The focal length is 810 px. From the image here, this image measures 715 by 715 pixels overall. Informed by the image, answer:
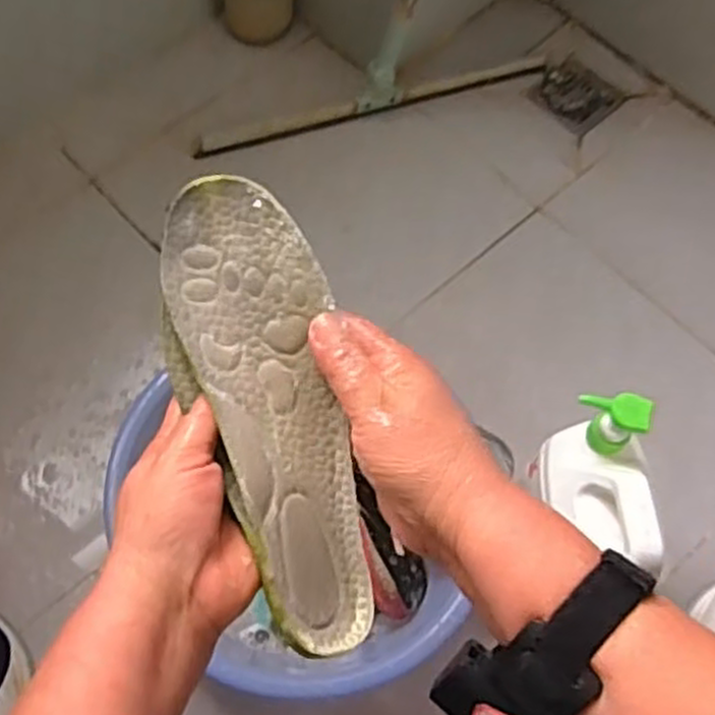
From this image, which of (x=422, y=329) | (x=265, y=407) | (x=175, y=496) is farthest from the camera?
(x=422, y=329)

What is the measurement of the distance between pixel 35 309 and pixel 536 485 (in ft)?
1.98

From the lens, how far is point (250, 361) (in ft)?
1.29

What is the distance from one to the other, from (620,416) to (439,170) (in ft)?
1.72

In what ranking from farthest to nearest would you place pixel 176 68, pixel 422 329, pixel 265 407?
pixel 176 68, pixel 422 329, pixel 265 407

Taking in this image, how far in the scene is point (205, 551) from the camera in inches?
13.71

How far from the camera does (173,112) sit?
1.07 meters

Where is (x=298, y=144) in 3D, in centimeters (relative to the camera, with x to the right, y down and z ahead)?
(-7.9, -27.2, 106.7)

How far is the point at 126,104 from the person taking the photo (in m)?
1.05

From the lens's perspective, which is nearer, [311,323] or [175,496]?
[175,496]

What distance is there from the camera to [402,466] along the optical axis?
35.7 cm

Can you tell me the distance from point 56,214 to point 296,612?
2.525 ft

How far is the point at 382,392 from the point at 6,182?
2.598ft

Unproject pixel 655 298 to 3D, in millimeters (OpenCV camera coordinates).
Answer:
(352, -68, 1024)

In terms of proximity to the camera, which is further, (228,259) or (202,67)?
(202,67)

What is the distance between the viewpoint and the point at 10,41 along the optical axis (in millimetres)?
911

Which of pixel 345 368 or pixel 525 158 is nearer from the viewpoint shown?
pixel 345 368

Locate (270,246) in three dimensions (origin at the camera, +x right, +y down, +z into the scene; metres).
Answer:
(-0.044, -0.054, 0.399)

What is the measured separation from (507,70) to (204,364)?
0.92m

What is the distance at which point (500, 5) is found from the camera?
48.47 inches

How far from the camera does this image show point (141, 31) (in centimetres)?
103.5

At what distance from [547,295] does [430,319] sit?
0.15 meters

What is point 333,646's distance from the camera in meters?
0.37
